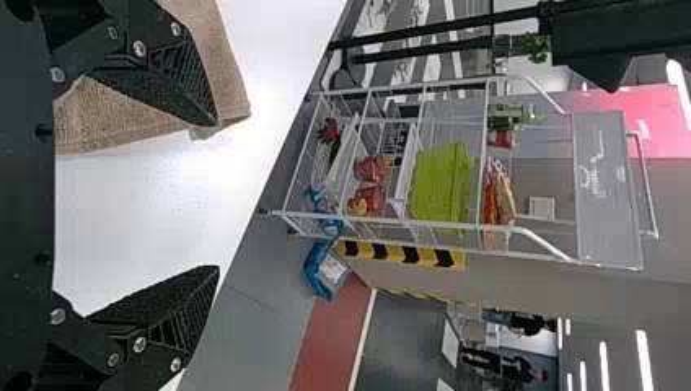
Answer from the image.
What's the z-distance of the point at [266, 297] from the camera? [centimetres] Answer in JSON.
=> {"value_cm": 167.1}
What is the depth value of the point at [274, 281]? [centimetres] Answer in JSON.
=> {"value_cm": 172.6}
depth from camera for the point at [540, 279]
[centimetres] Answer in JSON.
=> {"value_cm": 183.0}
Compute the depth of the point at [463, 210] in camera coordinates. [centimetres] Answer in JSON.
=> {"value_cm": 136.8}
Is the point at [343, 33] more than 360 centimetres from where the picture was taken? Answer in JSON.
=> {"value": false}
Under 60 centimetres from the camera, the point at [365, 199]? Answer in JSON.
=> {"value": false}
